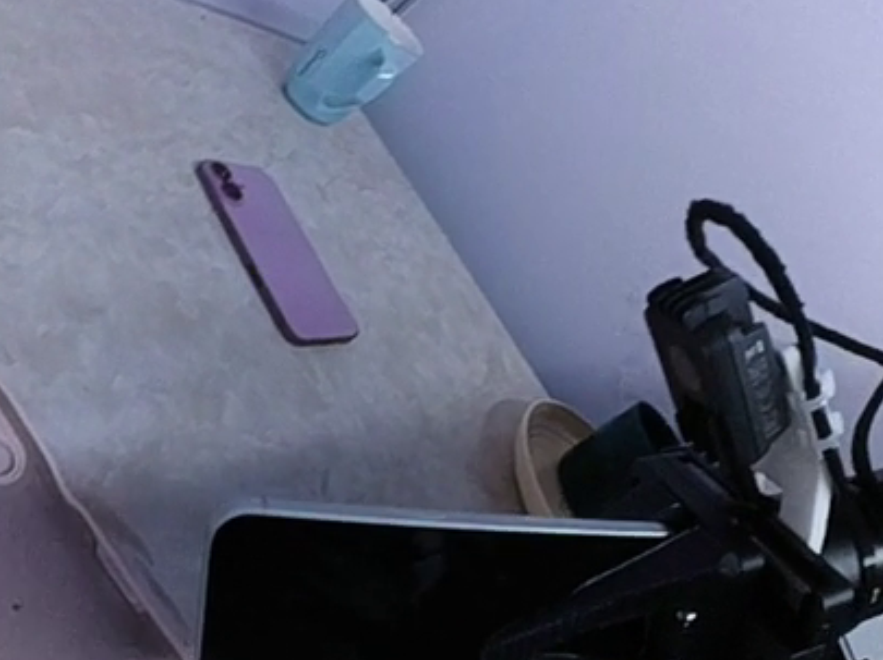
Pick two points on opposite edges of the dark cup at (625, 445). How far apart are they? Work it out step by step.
Actual size ≈ 10.2 cm
Edge pixels: (567, 498), (659, 415)
Size in pixels = √((659 − 567)² + (498 − 415)²) = 124 px
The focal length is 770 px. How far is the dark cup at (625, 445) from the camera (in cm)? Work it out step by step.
Distance from the camera = focal length × actual size ÷ size in pixels = 770 × 10.2 ÷ 124 = 63.3 cm
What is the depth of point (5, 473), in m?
0.261
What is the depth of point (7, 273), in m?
0.312
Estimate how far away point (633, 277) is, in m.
0.746
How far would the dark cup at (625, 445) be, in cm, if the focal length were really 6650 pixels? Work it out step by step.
Distance from the camera = focal length × actual size ÷ size in pixels = 6650 × 10.2 ÷ 124 = 547.0 cm
